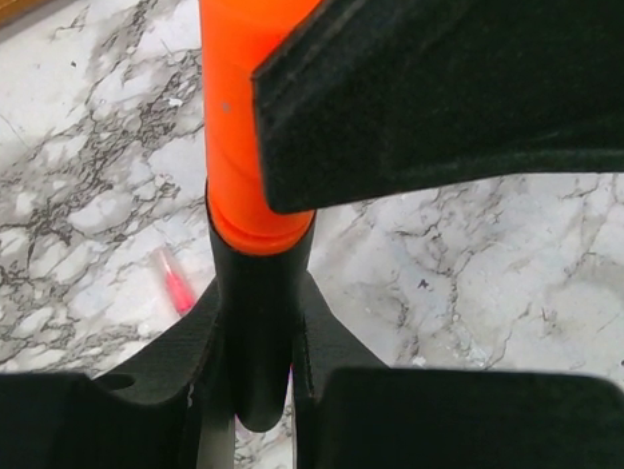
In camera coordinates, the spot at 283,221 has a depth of 8 centimetres.
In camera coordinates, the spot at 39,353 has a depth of 30 centimetres.
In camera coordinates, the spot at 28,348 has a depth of 30 centimetres.
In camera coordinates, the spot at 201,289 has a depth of 32 centimetres.
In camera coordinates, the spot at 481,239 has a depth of 34 centimetres.
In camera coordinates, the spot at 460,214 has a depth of 34 centimetres.
